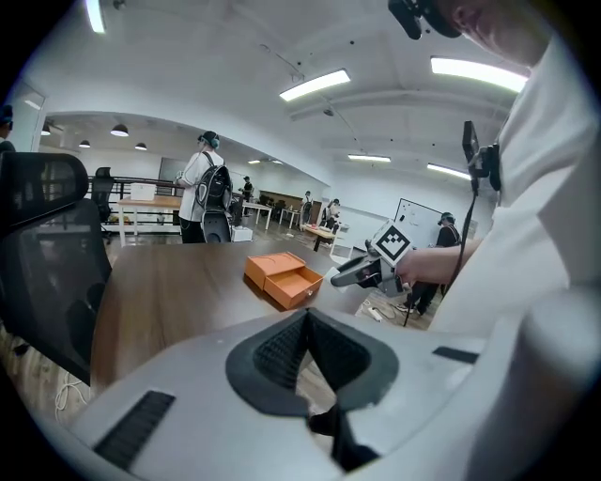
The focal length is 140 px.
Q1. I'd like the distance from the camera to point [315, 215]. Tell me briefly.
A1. Somewhere near 18.7ft.

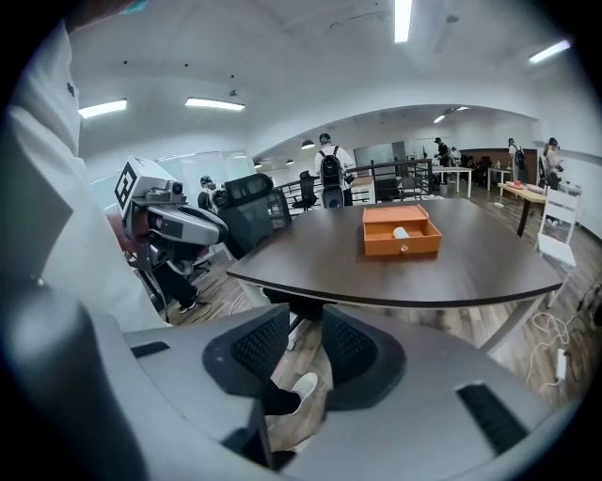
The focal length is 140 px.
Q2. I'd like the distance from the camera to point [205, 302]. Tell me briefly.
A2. Somewhere near 5.3ft.

